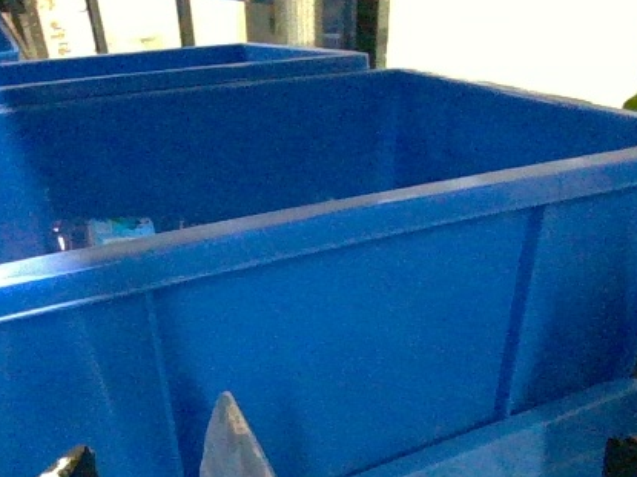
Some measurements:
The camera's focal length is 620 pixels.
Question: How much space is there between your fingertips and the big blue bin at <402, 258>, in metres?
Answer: approx 0.187 m

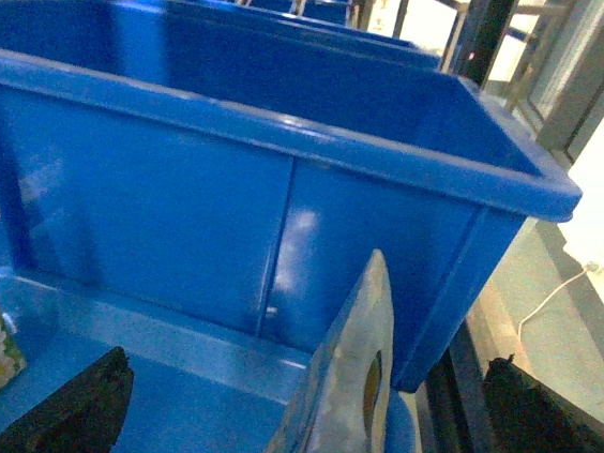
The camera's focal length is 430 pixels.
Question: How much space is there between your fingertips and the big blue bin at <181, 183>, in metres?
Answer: approx 0.168 m

